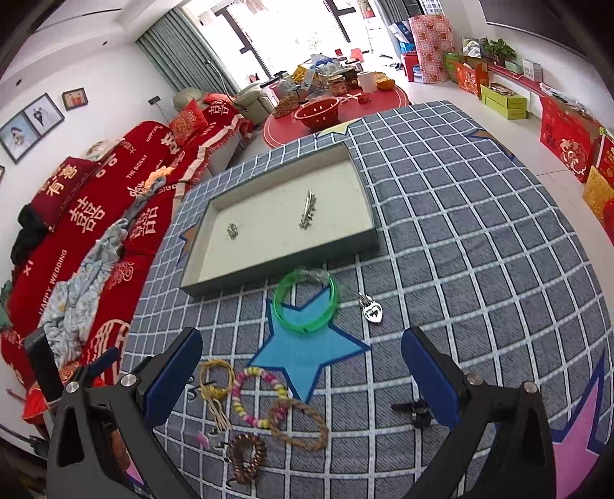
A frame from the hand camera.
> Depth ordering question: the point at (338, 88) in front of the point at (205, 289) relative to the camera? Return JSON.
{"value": false}
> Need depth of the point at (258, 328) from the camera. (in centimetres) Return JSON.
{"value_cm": 26.8}
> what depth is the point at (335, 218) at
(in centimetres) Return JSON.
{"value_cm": 30.8}
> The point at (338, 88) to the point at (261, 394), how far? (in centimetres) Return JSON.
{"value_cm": 123.4}
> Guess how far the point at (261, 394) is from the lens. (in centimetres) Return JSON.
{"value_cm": 21.8}
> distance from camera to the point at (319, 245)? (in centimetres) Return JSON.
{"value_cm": 24.9}
